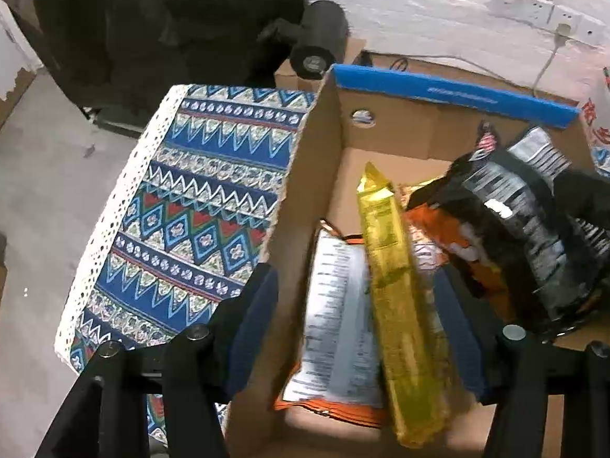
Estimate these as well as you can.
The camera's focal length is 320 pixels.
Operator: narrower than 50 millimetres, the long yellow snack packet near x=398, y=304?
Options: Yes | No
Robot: Yes
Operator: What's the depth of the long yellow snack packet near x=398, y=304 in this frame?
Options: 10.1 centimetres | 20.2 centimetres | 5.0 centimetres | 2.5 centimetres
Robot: 20.2 centimetres
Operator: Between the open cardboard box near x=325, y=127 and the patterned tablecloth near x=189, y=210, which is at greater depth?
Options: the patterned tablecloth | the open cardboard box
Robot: the patterned tablecloth
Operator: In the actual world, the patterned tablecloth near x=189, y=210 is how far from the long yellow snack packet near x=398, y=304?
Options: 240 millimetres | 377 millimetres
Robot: 240 millimetres
